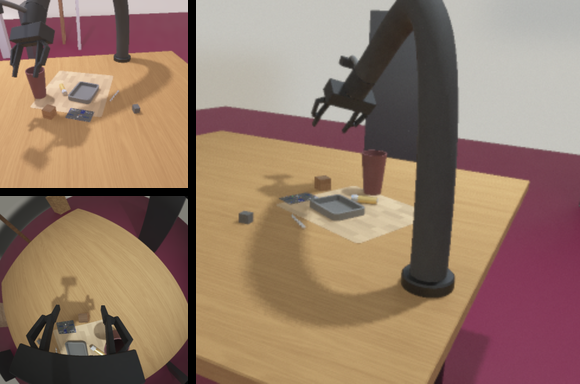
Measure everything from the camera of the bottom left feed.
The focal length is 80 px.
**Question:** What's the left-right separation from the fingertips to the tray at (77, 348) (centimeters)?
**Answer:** Left 3.2 cm.

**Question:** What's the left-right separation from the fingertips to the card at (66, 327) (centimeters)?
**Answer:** Left 7.5 cm.

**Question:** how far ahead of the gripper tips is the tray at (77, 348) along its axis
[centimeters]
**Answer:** 1.6 cm.

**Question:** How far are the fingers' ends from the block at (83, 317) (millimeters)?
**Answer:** 132 mm.

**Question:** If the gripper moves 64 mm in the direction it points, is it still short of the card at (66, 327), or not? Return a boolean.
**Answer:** True

